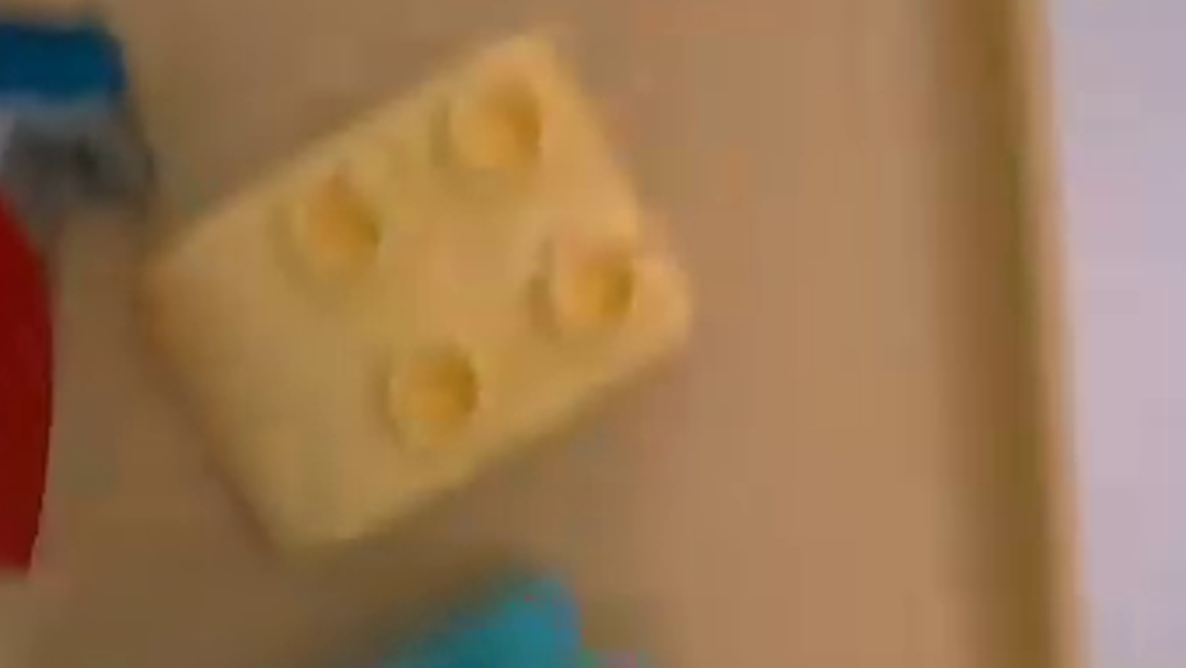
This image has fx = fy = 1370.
How broad is the pale yellow block at (390, 316)?
4.6 cm.
What's the depth of the pale yellow block at (390, 316) in this frame?
12.8 cm.
